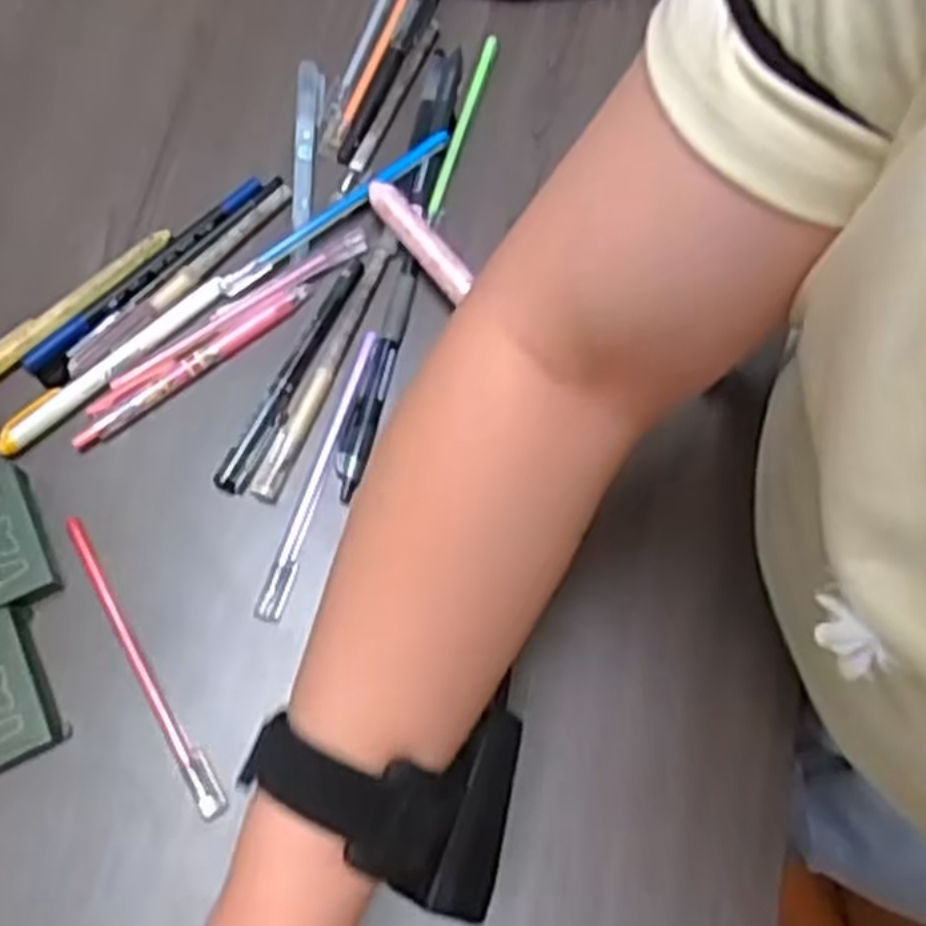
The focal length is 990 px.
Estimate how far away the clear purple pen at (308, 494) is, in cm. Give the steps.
Edges: (374, 331), (264, 621)
Physical size across the line of sight ≈ 15.6 cm
Apparent size = √((374 − 264)² + (621 − 331)²) = 310 px
Depth = focal length × physical size / apparent size = 990 × 15.6 / 310 = 49.8 cm
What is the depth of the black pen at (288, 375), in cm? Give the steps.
Edges: (358, 265), (222, 492)
Physical size across the line of sight ≈ 13.8 cm
Apparent size = √((358 − 222)² + (492 − 265)²) = 265 px
Depth = focal length × physical size / apparent size = 990 × 13.8 / 265 = 51.6 cm
